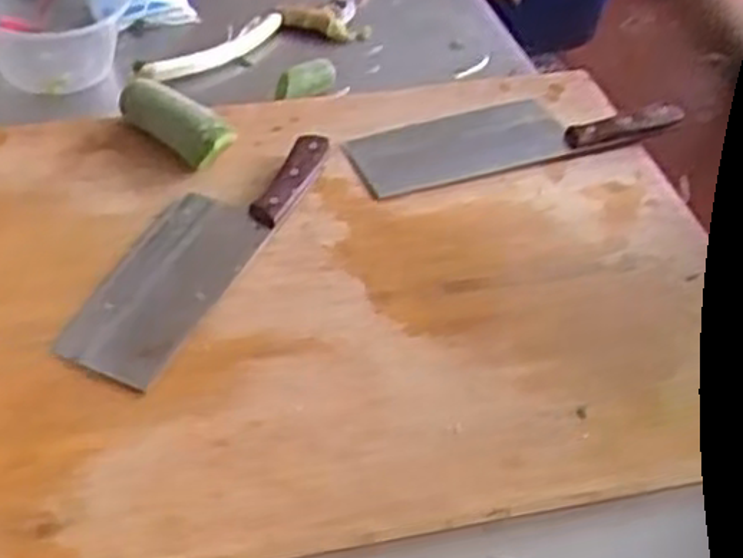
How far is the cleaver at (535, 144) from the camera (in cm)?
96.9
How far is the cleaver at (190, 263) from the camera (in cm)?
84.7
